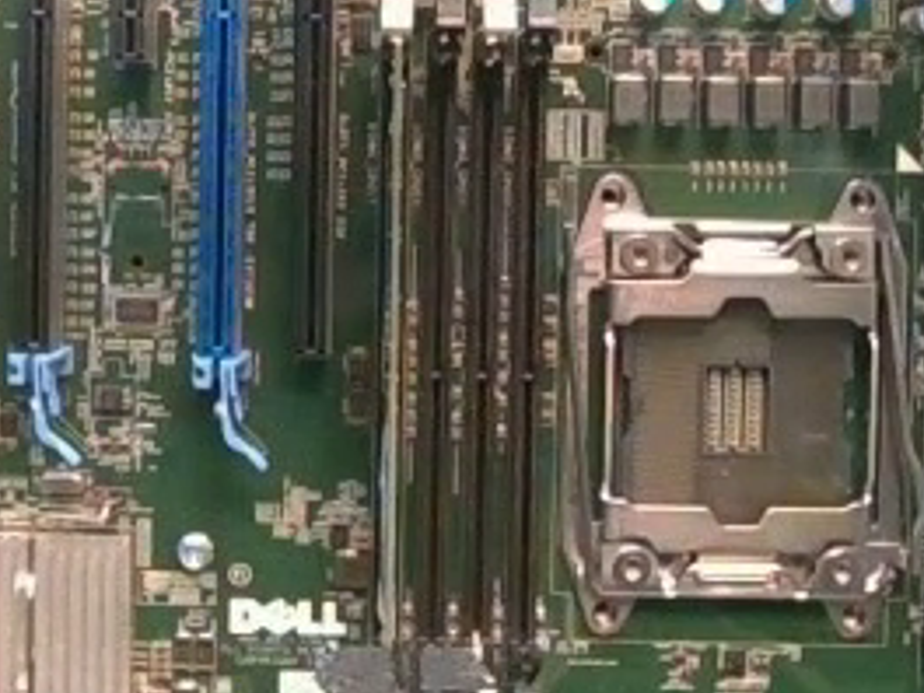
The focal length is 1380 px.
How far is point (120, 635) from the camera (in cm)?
31.0
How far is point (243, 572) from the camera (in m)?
0.315
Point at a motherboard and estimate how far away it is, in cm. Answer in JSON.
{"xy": [334, 211], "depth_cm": 31.4}
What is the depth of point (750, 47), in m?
0.311
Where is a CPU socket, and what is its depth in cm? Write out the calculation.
Pixel: (740, 460)
Edge pixels: (738, 595), (743, 220)
Size in the image = √((743 - 738)² + (595 - 220)²) = 375 px
Actual size ≈ 8.4 cm
Depth = focal length · actual size / size in the image = 1380 · 8.4 / 375 = 30.9 cm
